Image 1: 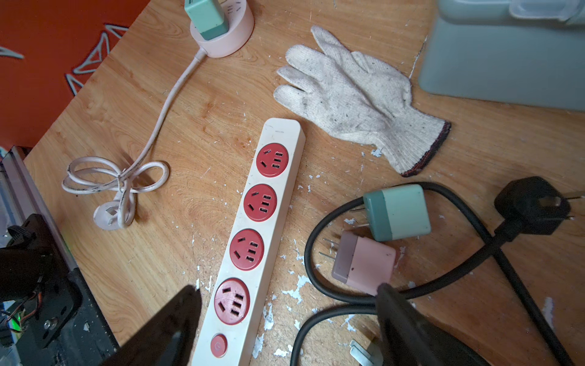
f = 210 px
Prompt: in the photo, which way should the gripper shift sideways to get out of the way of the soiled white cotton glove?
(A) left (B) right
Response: (A)

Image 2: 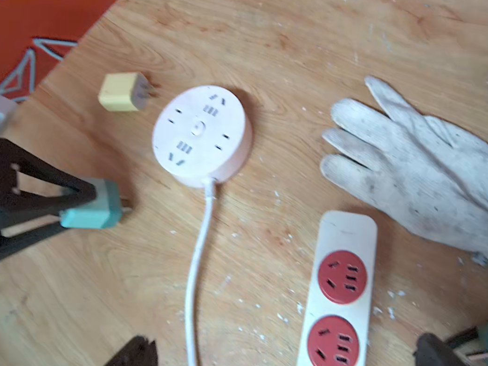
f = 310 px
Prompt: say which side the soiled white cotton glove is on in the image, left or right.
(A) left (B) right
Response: (B)

